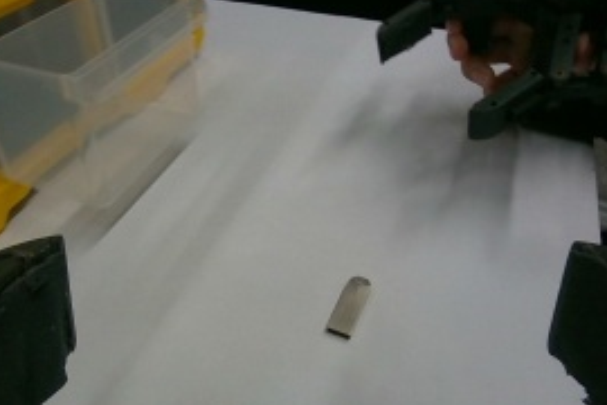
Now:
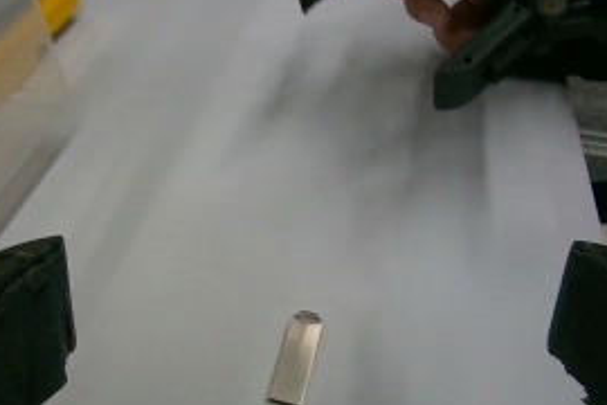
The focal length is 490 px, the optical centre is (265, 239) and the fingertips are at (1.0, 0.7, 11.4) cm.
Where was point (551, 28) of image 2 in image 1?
[559, 88]
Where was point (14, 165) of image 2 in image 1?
[155, 152]
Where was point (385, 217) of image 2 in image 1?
[425, 221]
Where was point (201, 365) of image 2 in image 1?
[279, 302]
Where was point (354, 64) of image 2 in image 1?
[416, 110]
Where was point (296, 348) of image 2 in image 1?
[350, 299]
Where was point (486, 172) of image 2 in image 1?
[511, 198]
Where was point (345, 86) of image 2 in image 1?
[407, 125]
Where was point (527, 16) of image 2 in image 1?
[540, 78]
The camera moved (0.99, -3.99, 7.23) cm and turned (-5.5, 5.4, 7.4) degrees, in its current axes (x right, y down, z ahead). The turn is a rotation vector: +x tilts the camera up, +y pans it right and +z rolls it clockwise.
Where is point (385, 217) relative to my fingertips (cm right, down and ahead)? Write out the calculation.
Same point in image 1: (425, 221)
Lens distortion: small
With the camera's turn undone = (425, 221) rotated by (5.5, -5.4, -7.4) degrees = (370, 157)
Disparity in y = 157 - 217 = -60 px
Pixels from centre = 157 - 239 = -82 px
Depth = (focal length · move down - pixels from centre · move ahead) / disparity = (490 · (-3.99) - (-82) · 7.23) / (-60) = (-1955.1 - (-592.86)) / (-60) = -1362.24 / (-60) = 22.7 cm
Right of the camera = (x - centre x) · depth / focal length = (385 - 265) · 22.7 / 490 = 5.6 cm
Down from the camera = (y - centre y) · depth / focal length = (217 - 239) · 22.7 / 490 = -1.0 cm
Offset = (right, down, depth) - fingertips = (5.6, -1.0, 22.7) - (1.0, 0.7, 11.4) = (4.6, -1.7, 11.3) cm
If I closed now, would that point be between the fingertips? no
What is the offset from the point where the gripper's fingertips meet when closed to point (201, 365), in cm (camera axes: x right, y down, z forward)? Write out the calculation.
Same point in image 1: (279, 302)
Lens distortion: small
With the camera's turn undone = (279, 302) rotated by (5.5, -5.4, -7.4) degrees = (238, 255)
Disparity in y = 255 - 365 = -110 px
Pixels from centre = 255 - 239 = 16 px
Depth = (focal length · move down - pixels from centre · move ahead) / disparity = (490 · (-3.99) - 16 · 7.23) / (-110) = (-1955.1 - 115.68) / (-110) = -2070.78 / (-110) = 18.8 cm
Right of the camera = (x - centre x) · depth / focal length = (201 - 265) · 18.8 / 490 = -2.5 cm
Down from the camera = (y - centre y) · depth / focal length = (365 - 239) · 18.8 / 490 = 4.8 cm
Offset = (right, down, depth) - fingertips = (-2.5, 4.8, 18.8) - (1.0, 0.7, 11.4) = (-3.5, 4.1, 7.4) cm
If I closed now, would that point be between the fingertips? no
